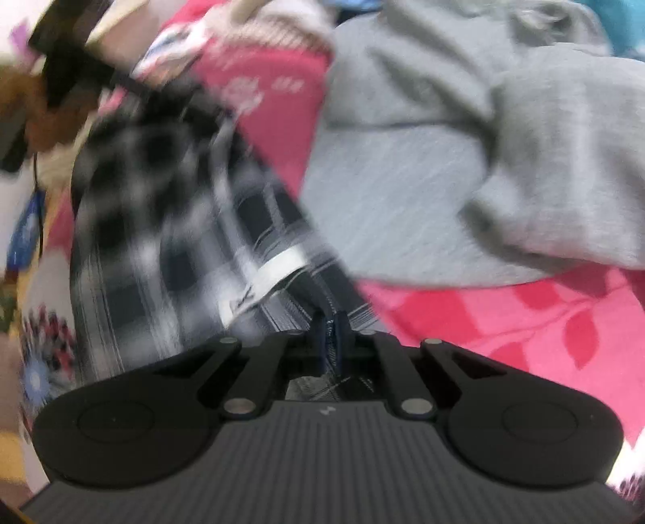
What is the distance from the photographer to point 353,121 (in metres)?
0.27

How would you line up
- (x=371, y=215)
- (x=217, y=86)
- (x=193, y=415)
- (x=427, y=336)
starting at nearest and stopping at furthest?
1. (x=193, y=415)
2. (x=427, y=336)
3. (x=371, y=215)
4. (x=217, y=86)

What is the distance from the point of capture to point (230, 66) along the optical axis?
1.142 ft

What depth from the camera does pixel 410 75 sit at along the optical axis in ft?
0.78

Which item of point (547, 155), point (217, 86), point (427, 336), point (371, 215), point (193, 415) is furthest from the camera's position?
point (217, 86)

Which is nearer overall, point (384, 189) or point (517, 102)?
point (517, 102)

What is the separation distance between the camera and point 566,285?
216mm

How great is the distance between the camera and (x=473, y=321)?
21.3cm

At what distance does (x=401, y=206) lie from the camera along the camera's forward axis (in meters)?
0.25

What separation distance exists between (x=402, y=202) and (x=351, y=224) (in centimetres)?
4.9

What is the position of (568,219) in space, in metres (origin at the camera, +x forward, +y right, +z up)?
(0.157, 0.170, 0.025)

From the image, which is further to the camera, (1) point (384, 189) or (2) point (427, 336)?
(1) point (384, 189)

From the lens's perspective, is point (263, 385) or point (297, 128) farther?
point (297, 128)

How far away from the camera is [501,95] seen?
0.18 metres

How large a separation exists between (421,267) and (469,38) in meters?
0.25

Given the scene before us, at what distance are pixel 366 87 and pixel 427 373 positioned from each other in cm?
26.9

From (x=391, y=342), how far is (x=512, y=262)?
17.1 centimetres

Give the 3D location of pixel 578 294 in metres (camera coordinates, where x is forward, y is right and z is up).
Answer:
(0.210, 0.243, -0.039)

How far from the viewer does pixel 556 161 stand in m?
0.15

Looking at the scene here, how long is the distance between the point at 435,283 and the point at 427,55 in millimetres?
218

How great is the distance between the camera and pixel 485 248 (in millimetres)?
212

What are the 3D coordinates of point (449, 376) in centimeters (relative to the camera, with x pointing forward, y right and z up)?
(6.6, 3.1, -3.1)
